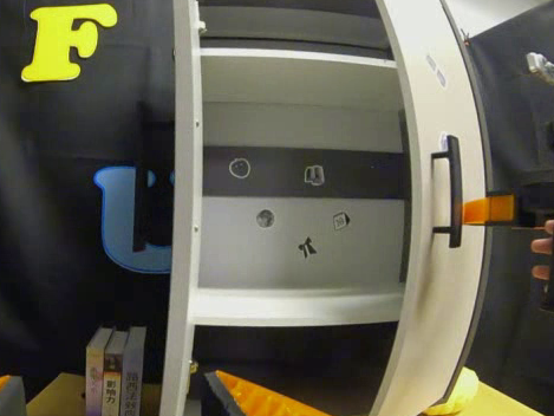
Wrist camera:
How far off is pixel (122, 101) from whoever took this picture (cm)? Round it. Answer in JSON.
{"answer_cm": 92}
Find the depth of pixel (405, 171). Answer in cm. Round it. Answer in JSON.
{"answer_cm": 95}
What's the depth to pixel (142, 39) (cm)? Round it. Answer in JSON.
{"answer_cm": 94}
For this image, determine the depth of pixel (110, 23). Answer in cm. Round it. Answer in JSON.
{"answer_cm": 93}
Is pixel (282, 375) farther from the camera than pixel (392, 108)? Answer in JSON.
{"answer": false}
Check whether the distance from the camera to pixel (354, 199) is below 190 cm. Answer in JSON.
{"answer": true}
